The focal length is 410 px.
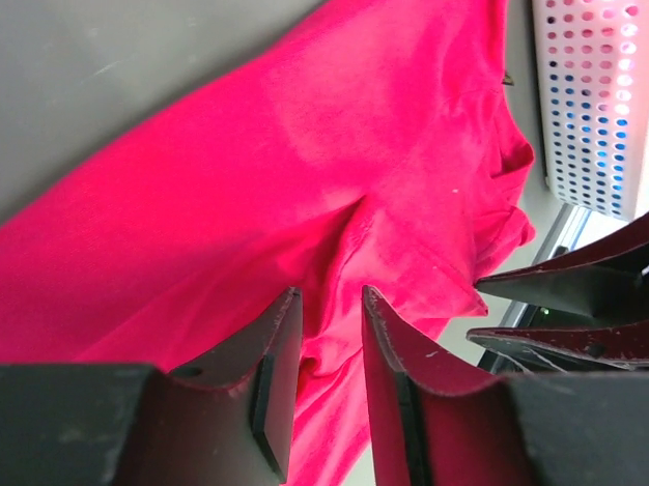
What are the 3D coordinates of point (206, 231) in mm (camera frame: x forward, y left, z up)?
(140, 41, 4)

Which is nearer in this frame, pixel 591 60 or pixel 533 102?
pixel 591 60

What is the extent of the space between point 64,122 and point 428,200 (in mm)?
172

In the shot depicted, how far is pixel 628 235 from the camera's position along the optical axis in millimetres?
217

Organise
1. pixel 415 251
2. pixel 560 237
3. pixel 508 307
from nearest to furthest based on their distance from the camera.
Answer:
pixel 415 251 → pixel 508 307 → pixel 560 237

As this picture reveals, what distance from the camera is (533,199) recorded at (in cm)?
39.5

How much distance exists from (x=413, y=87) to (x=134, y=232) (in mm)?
142

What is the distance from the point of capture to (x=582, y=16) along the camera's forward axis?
0.859ft

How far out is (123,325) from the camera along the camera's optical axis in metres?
0.129

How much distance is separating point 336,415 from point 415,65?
0.188 m

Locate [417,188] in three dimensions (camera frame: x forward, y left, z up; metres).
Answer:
(0.213, -0.049, 0.029)

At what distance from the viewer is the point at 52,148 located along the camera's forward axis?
106mm

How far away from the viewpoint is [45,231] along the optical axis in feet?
0.346

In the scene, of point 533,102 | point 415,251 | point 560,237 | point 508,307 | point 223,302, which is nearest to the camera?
point 223,302

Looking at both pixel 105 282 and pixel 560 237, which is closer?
pixel 105 282

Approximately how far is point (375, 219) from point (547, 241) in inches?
14.32

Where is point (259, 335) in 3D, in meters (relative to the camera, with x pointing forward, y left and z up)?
(0.097, 0.015, -0.022)

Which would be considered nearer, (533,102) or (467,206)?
(467,206)

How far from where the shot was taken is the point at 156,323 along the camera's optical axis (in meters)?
0.136

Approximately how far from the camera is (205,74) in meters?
0.131

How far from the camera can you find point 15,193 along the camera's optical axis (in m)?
0.103

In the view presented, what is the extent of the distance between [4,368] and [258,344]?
0.058 m
